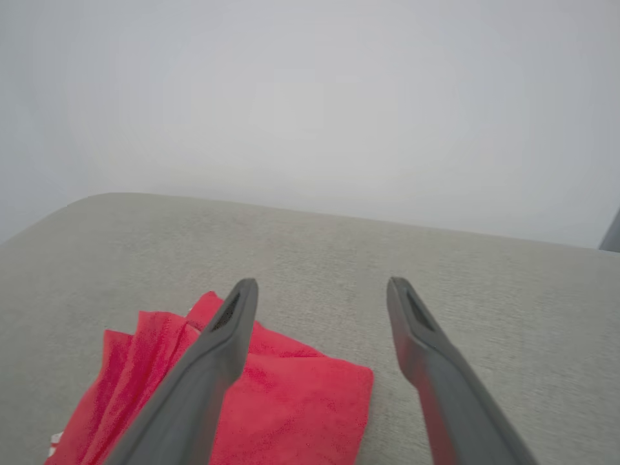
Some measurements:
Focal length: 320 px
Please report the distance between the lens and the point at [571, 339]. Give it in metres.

0.275 m

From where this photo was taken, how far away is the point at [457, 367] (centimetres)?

7.0 cm

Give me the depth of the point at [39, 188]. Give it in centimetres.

87.9 cm

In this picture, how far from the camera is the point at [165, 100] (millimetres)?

650 mm

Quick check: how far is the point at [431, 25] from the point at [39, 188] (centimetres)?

104.6 cm

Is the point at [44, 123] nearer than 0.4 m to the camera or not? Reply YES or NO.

NO

